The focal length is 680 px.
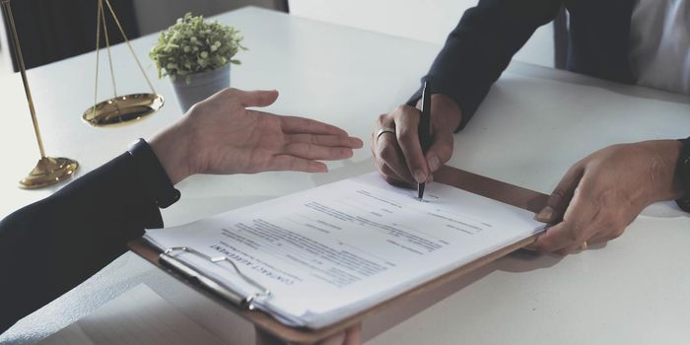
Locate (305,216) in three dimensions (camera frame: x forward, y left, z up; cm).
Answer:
(87, 5, -6)

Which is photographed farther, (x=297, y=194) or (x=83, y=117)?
(x=83, y=117)

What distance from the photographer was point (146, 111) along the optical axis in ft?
4.14

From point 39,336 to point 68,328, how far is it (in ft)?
0.11

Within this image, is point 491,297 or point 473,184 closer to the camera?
point 491,297

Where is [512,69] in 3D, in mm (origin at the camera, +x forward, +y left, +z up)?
(1494, -368, 227)

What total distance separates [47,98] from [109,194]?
78cm

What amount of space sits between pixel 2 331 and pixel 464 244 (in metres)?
0.54

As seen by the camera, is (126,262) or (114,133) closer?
(126,262)

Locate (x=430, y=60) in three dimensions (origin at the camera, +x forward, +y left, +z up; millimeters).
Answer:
(1595, -201, 263)

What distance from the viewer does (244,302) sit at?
25.5 inches

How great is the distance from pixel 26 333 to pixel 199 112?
402 millimetres

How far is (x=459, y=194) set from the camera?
0.92 meters

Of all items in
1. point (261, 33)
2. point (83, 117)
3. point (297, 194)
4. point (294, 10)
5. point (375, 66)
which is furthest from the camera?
point (294, 10)

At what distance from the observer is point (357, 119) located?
4.29 feet

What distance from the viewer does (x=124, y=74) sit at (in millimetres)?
1691

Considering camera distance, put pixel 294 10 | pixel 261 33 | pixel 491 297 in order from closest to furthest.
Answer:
pixel 491 297
pixel 261 33
pixel 294 10

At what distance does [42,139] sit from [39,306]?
24.3 inches

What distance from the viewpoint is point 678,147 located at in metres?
0.93

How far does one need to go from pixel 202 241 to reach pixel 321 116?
1.90ft

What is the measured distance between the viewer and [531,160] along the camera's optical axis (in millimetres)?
1090

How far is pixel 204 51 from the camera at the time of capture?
4.01 feet

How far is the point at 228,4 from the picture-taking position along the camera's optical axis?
3.39 meters
